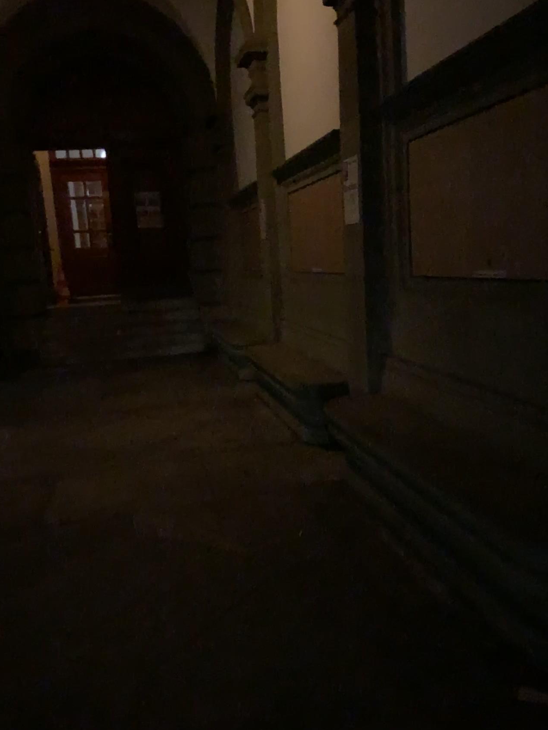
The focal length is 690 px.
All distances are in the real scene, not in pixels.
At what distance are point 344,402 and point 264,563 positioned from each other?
4.35ft

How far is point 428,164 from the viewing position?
12.1 feet

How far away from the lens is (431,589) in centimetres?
281

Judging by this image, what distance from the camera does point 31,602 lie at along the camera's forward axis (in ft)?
9.79

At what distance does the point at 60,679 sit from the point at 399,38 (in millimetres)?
3733

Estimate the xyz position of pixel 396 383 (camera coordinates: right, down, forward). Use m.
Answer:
(0.77, 0.11, 4.32)

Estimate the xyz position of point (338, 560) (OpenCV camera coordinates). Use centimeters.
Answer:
(29, 90, 317)

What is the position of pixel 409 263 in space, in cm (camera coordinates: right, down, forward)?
(80, -60, 406)

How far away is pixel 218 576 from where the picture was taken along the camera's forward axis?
3.10 m

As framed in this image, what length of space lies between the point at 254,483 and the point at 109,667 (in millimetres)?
1912

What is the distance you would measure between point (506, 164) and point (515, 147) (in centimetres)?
10

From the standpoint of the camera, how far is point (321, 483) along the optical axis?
4.22m

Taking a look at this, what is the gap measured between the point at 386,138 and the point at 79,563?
2934mm

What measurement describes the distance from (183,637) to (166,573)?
568 mm

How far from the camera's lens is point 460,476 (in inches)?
109

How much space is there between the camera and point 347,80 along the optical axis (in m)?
4.37

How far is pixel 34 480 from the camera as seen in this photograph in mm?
4676

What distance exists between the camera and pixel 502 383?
308cm
